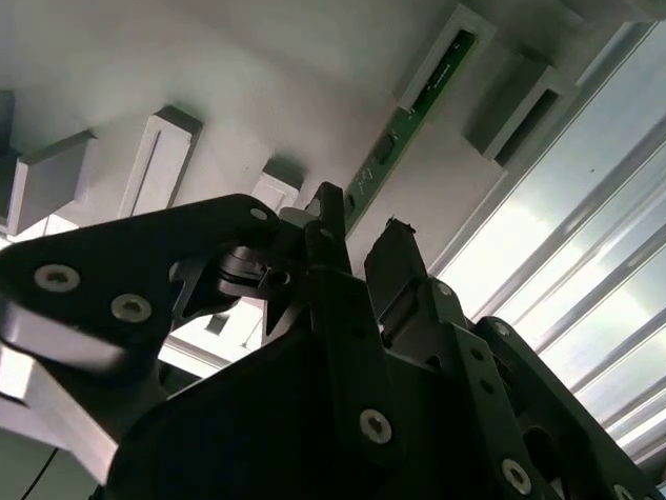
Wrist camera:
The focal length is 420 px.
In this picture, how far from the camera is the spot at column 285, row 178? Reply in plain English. From the viewpoint of this photo, the spot at column 285, row 178 is 17.5 cm away.
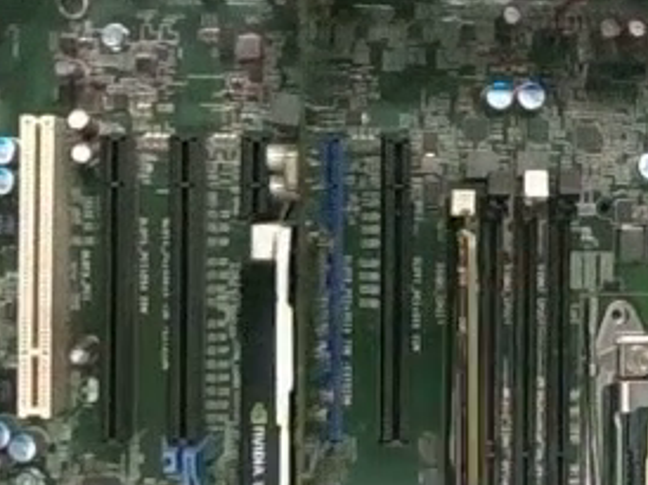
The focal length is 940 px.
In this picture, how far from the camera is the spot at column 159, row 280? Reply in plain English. From the viewpoint of this photo, the spot at column 159, row 280 is 28.5 cm away.
